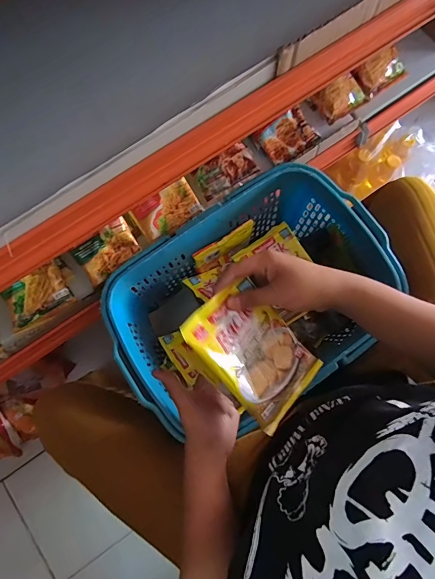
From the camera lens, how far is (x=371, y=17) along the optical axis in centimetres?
32.5

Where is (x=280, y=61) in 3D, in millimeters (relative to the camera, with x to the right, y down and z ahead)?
(54, -195, 302)

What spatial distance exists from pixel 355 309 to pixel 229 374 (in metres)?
0.146

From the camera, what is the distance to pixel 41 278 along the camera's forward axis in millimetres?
520

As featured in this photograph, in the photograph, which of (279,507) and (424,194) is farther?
(424,194)

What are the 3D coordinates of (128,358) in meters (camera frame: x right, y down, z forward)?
(-0.122, 0.094, 0.481)

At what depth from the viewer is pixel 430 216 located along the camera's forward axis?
1.670ft

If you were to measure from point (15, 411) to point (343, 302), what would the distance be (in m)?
0.814

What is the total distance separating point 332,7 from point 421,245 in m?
0.318

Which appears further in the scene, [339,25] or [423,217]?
[423,217]

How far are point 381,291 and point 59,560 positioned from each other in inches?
42.74

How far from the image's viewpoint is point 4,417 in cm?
81.5

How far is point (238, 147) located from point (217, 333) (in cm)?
33.9

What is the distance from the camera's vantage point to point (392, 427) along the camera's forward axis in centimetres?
26.6

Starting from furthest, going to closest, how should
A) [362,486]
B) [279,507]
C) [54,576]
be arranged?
[54,576]
[279,507]
[362,486]

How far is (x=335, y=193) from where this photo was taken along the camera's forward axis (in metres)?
0.510

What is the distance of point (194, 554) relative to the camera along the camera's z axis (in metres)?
0.334

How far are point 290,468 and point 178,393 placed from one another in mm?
138

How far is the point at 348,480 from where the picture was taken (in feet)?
0.816

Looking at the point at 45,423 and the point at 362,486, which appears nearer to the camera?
the point at 362,486

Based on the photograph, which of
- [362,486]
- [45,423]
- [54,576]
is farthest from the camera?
[54,576]

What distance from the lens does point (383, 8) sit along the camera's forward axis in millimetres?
321

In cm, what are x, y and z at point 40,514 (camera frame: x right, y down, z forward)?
(-47.6, 60.6, 94.8)
